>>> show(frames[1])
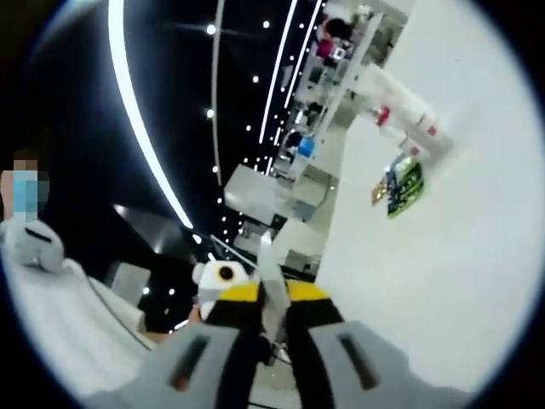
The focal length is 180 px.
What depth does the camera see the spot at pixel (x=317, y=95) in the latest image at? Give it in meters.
Roughly 4.58 meters.
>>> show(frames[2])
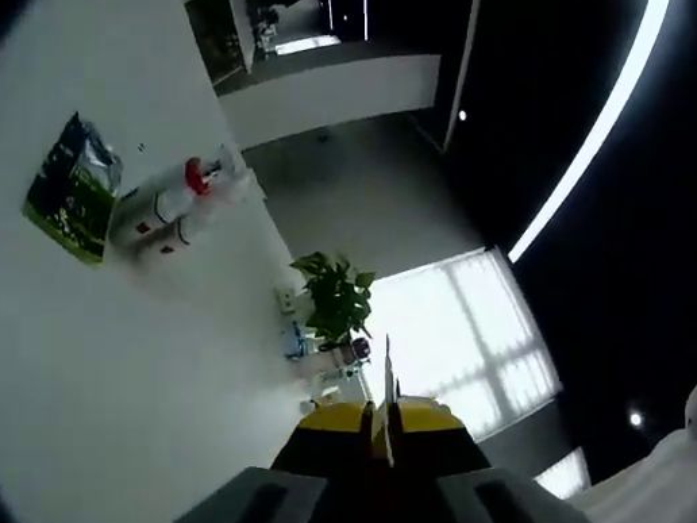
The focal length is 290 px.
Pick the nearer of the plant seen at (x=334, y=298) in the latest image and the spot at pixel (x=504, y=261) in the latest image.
The plant seen at (x=334, y=298) in the latest image.
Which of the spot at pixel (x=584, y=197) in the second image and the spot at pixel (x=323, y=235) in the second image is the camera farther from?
The spot at pixel (x=323, y=235) in the second image.
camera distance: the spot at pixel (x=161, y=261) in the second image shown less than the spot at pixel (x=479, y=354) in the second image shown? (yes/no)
Yes.
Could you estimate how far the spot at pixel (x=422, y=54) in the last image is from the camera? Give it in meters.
Roughly 2.18 meters.
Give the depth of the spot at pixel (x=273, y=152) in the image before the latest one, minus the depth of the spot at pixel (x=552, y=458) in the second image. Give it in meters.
3.46 meters.
